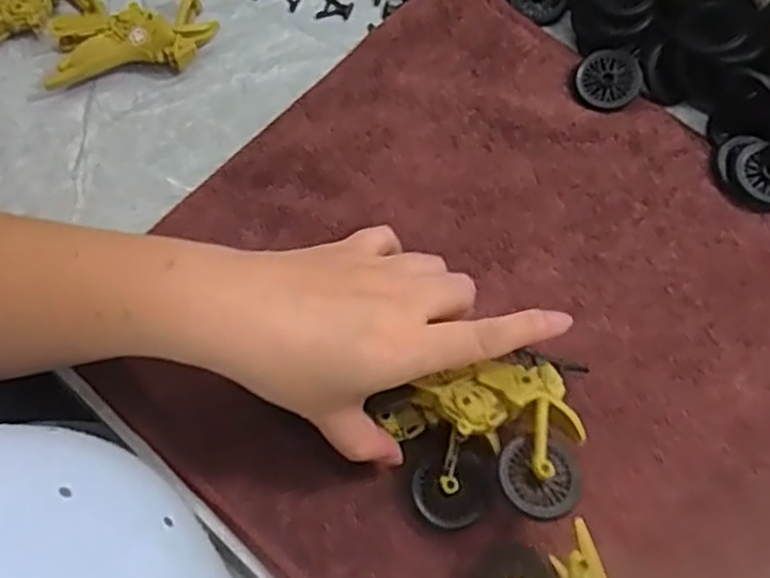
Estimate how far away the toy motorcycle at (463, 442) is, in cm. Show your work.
Opposite edges: (408, 481), (587, 433)
Physical size ≈ 8.6 cm
Apparent size = √((587 - 408)² + (481 - 433)²) = 185 px
Focal length ≈ 750 px
Distance from the camera = focal length · physical size / apparent size = 750 · 8.6 / 185 = 34.9 cm
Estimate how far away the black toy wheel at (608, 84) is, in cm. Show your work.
Opposite edges: (572, 80), (643, 80)
Physical size ≈ 4.2 cm
Apparent size = 643 - 572 = 71 px
Distance from the camera = focal length · physical size / apparent size = 750 · 4.2 / 71 = 44.4 cm
